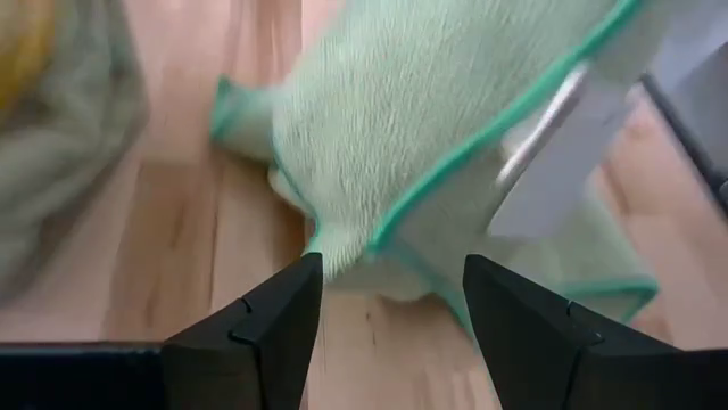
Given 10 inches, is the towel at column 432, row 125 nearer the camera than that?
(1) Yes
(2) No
1
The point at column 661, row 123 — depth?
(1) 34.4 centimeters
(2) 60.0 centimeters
1
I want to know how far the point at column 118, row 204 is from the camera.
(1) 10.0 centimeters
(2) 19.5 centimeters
2
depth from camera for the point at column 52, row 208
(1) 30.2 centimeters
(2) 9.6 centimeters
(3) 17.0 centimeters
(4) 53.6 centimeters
3
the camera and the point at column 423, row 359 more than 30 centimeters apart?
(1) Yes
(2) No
2
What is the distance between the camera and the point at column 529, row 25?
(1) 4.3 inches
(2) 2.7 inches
1
